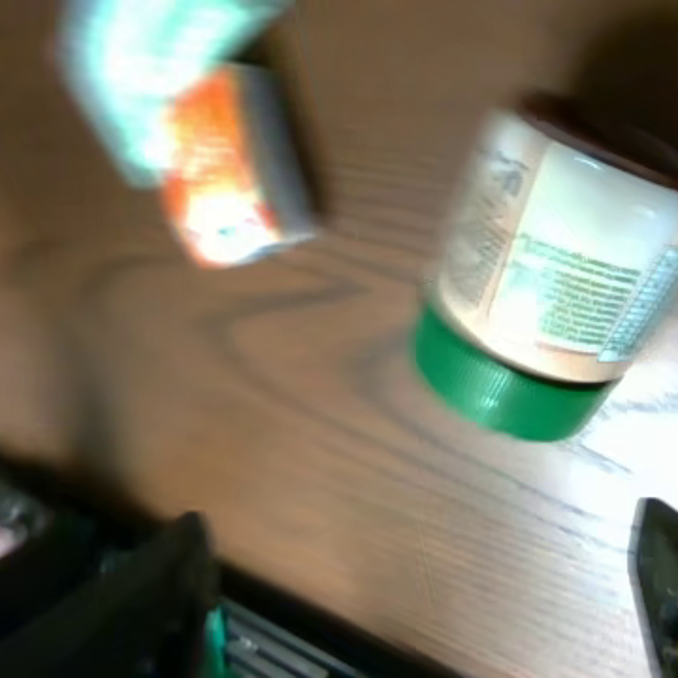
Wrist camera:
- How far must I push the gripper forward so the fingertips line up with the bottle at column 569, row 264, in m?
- 0.074 m
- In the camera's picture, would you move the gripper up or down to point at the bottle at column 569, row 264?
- up
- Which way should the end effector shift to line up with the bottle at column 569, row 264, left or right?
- right
